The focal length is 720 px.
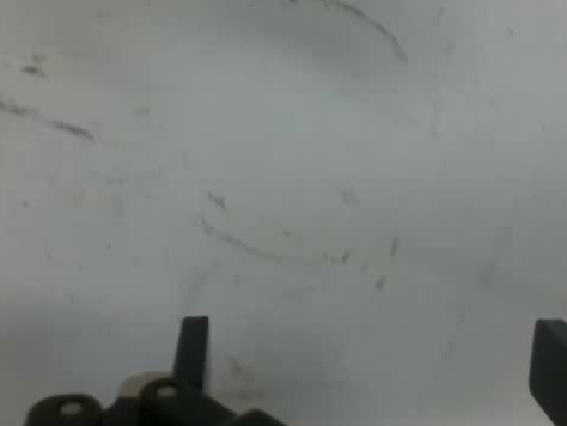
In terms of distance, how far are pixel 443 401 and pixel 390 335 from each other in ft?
0.121

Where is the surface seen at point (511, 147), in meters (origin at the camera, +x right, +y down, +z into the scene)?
(0.088, -0.025, 0.286)

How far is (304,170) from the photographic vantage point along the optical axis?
0.287 metres

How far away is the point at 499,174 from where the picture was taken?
0.946 feet

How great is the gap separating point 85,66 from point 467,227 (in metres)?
0.163

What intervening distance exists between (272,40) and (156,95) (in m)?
0.050

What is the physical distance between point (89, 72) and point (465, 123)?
0.147 metres

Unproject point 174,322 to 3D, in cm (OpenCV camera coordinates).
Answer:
(-4.6, 4.6, 30.1)

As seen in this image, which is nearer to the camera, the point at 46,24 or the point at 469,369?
the point at 46,24

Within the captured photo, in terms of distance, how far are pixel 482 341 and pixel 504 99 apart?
99 mm

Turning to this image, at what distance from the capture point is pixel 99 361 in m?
0.305

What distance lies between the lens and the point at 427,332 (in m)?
0.303

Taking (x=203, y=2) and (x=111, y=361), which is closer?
(x=203, y=2)

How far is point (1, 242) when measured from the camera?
29.2 centimetres

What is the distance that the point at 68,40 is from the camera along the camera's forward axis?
274 millimetres

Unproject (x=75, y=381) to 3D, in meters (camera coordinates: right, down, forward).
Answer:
(-0.089, 0.072, 0.307)

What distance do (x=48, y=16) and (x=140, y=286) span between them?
0.113 metres

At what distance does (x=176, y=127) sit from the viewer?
282 mm

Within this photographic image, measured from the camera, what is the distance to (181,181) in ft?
0.943

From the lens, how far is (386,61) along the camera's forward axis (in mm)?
278

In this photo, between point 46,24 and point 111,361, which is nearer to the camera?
point 46,24
